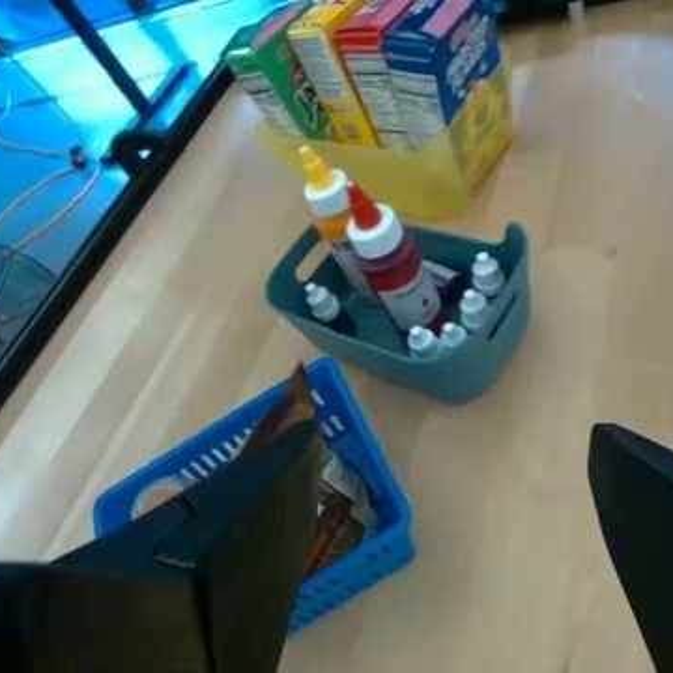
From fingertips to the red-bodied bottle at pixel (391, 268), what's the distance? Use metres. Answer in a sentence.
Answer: The gap between the jaw tips and the red-bodied bottle at pixel (391, 268) is about 0.232 metres.
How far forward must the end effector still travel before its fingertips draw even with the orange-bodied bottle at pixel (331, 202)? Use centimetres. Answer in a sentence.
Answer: Along the gripper's pointing direction, the orange-bodied bottle at pixel (331, 202) lies ahead of the fingertips by 26.6 centimetres.
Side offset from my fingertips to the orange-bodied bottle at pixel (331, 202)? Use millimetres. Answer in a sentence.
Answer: The lateral move that lines the hand up with the orange-bodied bottle at pixel (331, 202) is 50 millimetres to the left.
